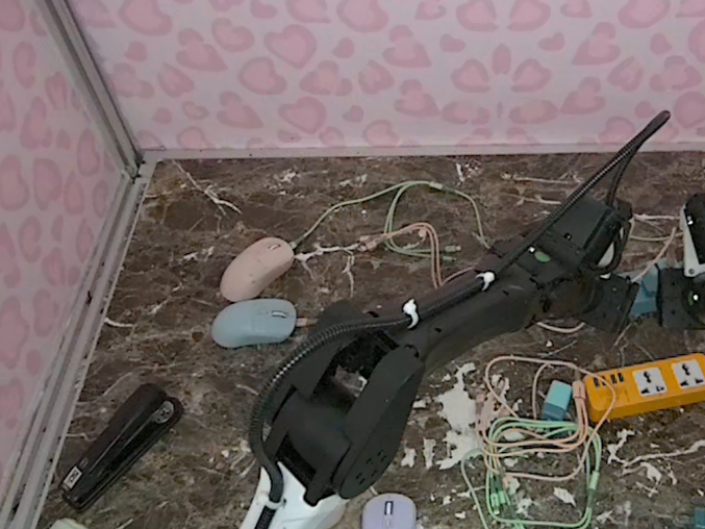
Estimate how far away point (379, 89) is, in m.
1.195
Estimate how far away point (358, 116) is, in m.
1.227
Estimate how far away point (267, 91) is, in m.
1.189
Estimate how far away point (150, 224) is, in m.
1.162
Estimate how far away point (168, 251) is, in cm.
112.5
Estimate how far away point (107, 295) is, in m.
1.096
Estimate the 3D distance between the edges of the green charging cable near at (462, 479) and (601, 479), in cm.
15.9
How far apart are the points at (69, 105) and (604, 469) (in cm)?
88.7
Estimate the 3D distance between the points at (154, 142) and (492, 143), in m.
0.551
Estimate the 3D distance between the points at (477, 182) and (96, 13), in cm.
59.2
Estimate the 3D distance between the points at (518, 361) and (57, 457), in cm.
57.1
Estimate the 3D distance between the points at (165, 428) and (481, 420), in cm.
38.3
